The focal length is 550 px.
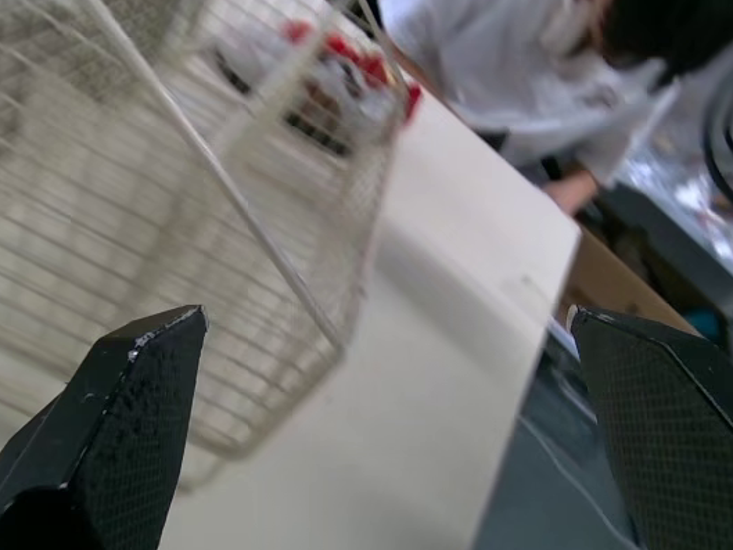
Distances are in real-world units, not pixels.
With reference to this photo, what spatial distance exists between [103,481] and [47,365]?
0.17 meters

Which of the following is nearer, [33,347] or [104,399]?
[104,399]

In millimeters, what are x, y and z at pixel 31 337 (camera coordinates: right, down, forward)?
(-131, 24, 206)

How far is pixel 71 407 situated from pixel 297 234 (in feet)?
0.97

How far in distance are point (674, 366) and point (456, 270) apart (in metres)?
0.40

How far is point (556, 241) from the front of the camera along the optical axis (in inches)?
26.55

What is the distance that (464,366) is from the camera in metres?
0.38

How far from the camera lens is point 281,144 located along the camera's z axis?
405mm

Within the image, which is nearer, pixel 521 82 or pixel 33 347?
pixel 33 347

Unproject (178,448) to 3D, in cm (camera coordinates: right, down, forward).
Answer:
(-2.9, 2.7, 8.3)

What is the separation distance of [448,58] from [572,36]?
0.686 ft

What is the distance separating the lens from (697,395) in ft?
0.23

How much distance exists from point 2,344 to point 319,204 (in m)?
0.23

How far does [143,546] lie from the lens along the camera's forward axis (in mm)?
69

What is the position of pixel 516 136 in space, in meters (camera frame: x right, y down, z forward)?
(0.278, -0.258, 1.035)

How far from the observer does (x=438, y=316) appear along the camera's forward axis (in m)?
0.40

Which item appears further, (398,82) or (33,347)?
(398,82)

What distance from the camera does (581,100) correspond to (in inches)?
38.66

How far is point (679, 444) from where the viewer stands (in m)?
0.07

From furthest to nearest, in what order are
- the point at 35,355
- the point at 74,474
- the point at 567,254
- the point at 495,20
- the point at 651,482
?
the point at 495,20 → the point at 567,254 → the point at 35,355 → the point at 651,482 → the point at 74,474

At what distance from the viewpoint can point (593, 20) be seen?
36.24 inches

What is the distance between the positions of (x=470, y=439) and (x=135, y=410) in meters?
0.29

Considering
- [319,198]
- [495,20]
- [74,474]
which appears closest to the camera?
[74,474]
